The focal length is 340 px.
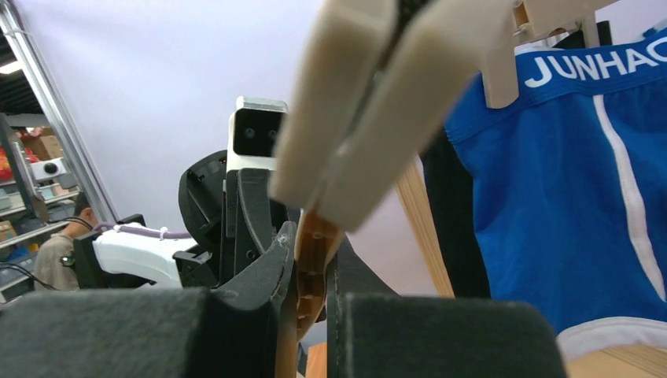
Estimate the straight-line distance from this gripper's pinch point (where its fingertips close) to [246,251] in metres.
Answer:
0.09

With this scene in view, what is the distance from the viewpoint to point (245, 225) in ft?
0.74

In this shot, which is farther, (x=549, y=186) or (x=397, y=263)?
(x=397, y=263)

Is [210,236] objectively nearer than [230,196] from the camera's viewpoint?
No

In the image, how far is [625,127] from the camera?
0.21 m

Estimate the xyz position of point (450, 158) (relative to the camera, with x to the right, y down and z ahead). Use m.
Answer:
(0.079, -0.019, 0.223)

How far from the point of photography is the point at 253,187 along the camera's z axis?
23.4 cm

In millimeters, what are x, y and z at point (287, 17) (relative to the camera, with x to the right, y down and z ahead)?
(-87, -342, 681)

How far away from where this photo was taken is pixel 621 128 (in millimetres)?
204

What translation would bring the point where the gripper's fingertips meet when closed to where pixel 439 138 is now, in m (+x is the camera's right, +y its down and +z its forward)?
(0.079, -0.052, 0.077)

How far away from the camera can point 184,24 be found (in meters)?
0.69

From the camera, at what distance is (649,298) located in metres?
0.22

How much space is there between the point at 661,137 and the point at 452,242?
14.6 cm

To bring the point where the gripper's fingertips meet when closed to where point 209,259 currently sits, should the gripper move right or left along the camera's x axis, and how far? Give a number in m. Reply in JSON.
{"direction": "left", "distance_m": 0.112}

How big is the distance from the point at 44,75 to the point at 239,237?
781mm

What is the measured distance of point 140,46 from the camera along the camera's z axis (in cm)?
70.3

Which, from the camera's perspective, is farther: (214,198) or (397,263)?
(397,263)

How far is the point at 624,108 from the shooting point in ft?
0.67

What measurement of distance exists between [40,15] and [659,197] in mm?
1016

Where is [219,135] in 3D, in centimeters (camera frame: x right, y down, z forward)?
(-23.9, -11.2, 72.9)

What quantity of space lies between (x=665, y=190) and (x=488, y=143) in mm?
115

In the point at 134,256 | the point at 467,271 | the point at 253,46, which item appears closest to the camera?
the point at 467,271

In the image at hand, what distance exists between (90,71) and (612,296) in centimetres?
91.5

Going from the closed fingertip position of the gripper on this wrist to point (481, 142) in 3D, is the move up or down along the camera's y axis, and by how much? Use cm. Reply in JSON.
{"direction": "up", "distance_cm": 4.5}

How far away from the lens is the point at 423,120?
61mm

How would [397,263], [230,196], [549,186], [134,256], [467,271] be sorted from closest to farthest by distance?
[549,186], [467,271], [230,196], [134,256], [397,263]

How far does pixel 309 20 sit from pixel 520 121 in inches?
23.31
